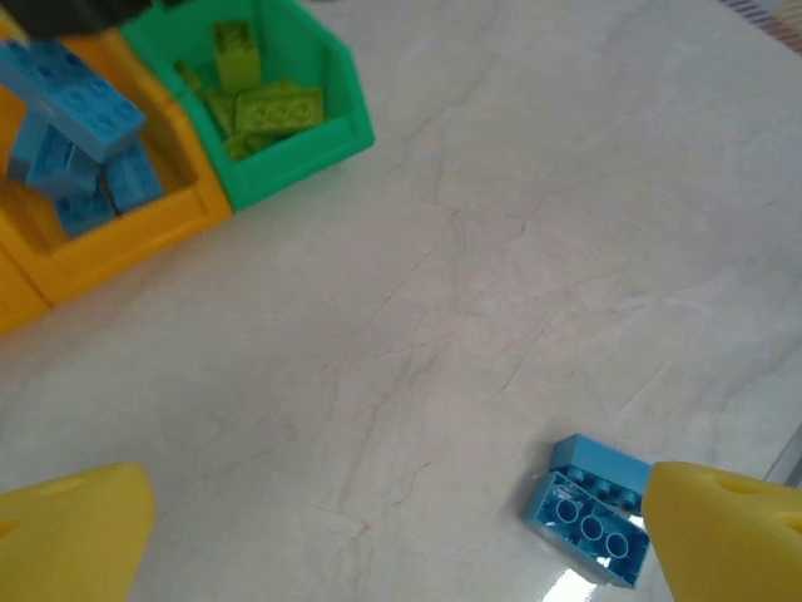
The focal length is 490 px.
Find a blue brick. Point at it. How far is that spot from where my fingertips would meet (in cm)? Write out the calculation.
Where the fingertips would meet: at (398, 489), depth ≈ 9.3 cm
Blue brick: at (592, 533), depth ≈ 27.8 cm
Ahead = object depth - fingertip depth = 27.8 - 9.3 = 18.5 cm
Right of the fingertips ≈ 11.2 cm
Down from the fingertips ≈ 9.7 cm
Straight-line distance = sqrt(ahead^2 + right^2 + down^2) = sqrt(18.5^2 + 11.2^2 + 9.7^2) = 23.7 cm
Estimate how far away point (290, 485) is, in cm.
28.6
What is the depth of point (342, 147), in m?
0.359
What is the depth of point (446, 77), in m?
0.456
